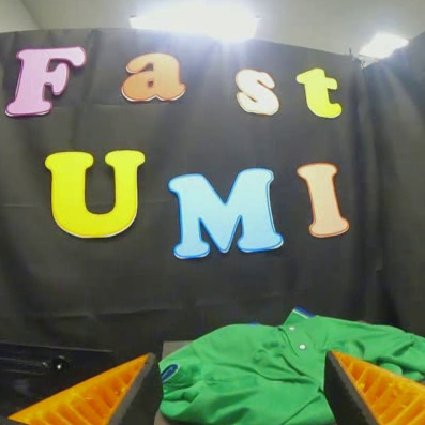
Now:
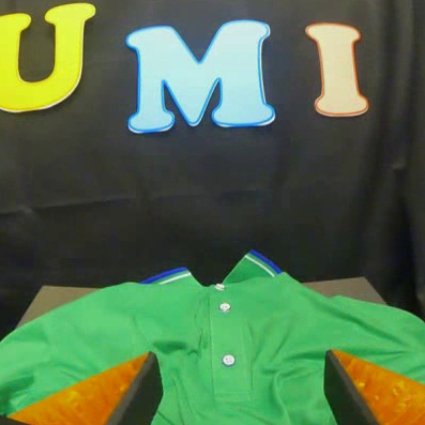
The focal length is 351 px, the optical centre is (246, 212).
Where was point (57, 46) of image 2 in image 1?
[116, 186]
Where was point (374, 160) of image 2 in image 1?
[359, 264]
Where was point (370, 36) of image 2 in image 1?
[345, 164]
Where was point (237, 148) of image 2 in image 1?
[257, 266]
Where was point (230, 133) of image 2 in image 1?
[251, 256]
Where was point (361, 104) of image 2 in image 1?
[343, 225]
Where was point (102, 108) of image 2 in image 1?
[153, 238]
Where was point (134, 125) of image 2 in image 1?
[179, 253]
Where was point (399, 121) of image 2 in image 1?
[374, 230]
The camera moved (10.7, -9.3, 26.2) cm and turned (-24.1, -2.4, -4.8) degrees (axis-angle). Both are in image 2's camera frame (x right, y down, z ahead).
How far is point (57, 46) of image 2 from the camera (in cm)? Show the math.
Match in image 1: (116, 186)
Lens distortion: too large to triangulate
Depth by eye ~ 65.6 cm
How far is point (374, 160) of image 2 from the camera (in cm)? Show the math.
Match in image 1: (359, 264)
Lens distortion: too large to triangulate
Depth by eye ~ 88.9 cm
